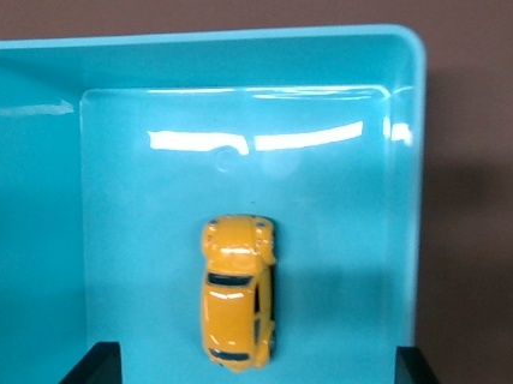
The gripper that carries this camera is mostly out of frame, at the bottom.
[INFO] vertical aim offset for the yellow beetle car @ <238, 243>, gripper frame: Up: 2.2 cm.
[INFO] fingertip centering move for the turquoise bin @ <96, 149>: Left: 12.9 cm, up: 8.1 cm.
[INFO] TCP lateral offset to the yellow beetle car @ <238, 243>: Left: 2.2 cm.
[INFO] axial distance tip to the turquoise bin @ <96, 149>: 18.0 cm.
